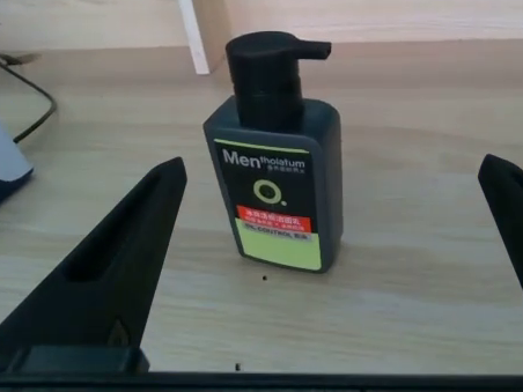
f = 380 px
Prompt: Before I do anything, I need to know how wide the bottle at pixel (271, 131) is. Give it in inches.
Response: Somewhere near 2.7 in.

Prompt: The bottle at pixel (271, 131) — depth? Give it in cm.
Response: Looks like 17.8 cm.

